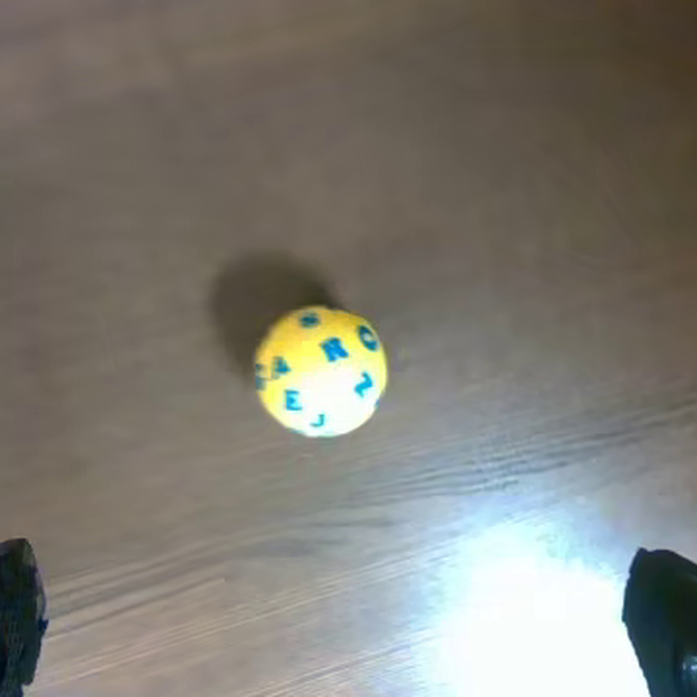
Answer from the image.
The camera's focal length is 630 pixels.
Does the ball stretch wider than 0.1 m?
no

